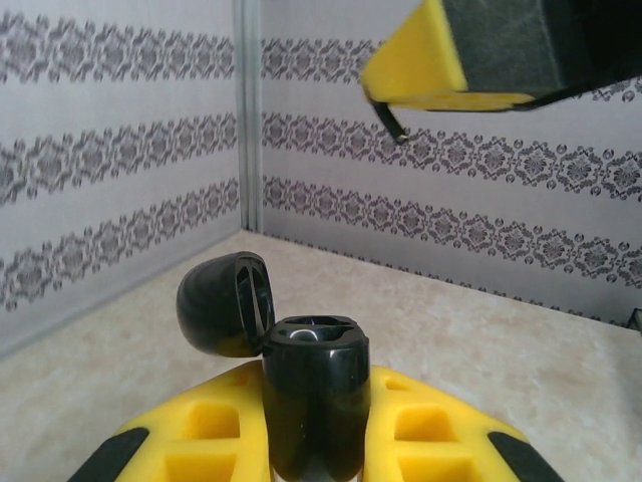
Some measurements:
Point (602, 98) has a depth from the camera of 21.4 inches.
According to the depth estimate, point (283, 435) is 2.7 inches from the camera.
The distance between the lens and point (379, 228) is 30.5 inches.
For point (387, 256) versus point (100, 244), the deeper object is point (387, 256).
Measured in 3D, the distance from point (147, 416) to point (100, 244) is 23.7 inches.
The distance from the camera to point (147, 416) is 2.6 inches.
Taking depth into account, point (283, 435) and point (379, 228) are 28.5 inches apart.
